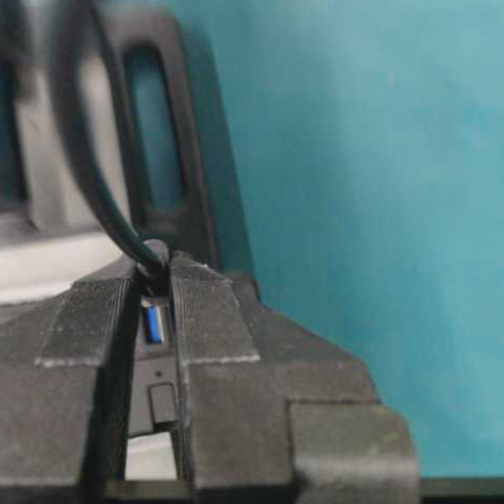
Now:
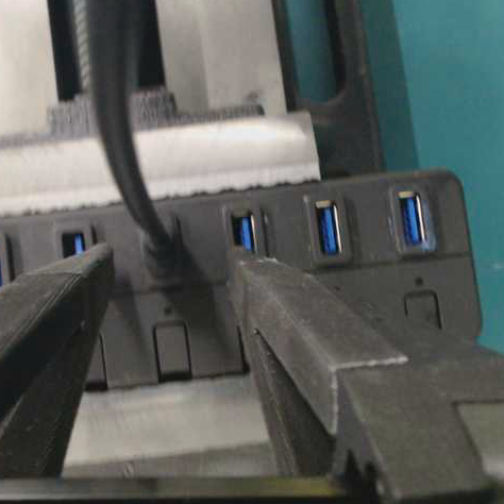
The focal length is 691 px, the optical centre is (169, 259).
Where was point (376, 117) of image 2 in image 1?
[215, 223]
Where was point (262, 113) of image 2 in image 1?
[104, 230]
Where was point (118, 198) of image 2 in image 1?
out of view
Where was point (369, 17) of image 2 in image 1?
[210, 141]
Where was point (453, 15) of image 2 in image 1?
[278, 138]
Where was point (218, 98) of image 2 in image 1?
[77, 215]
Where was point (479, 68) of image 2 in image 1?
[300, 180]
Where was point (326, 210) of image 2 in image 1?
[154, 306]
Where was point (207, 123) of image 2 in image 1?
[58, 241]
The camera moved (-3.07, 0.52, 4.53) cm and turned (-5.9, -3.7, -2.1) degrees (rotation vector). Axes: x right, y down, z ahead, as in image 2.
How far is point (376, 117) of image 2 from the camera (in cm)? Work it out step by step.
Match in image 1: (215, 223)
Lens distortion: small
Without the rotation = (215, 223) rotated by (5.9, 3.7, 2.1) degrees = (263, 153)
Parallax in x = 263 − 376 = -113 px
Pixels from centre = 263 − 169 = 94 px
Depth = (focal length × move right − pixels from centre × move ahead) / parallax = (691 × (-3.07) − 94 × 4.53) / (-113) = (-2121.37 − 425.82) / (-113) = -2547.19 / (-113) = 22.5 cm
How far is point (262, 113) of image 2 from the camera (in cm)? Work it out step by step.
Match in image 1: (104, 230)
Lens distortion: small
Without the rotation = (104, 230) rotated by (5.9, 3.7, 2.1) degrees = (151, 157)
Parallax in x = 151 − 262 = -111 px
Pixels from centre = 151 − 169 = -18 px
Depth = (focal length × move right − pixels from centre × move ahead) / parallax = (691 × (-3.07) − (-18) × 4.53) / (-111) = (-2121.37 − (-81.54)) / (-111) = -2039.83 / (-111) = 18.4 cm
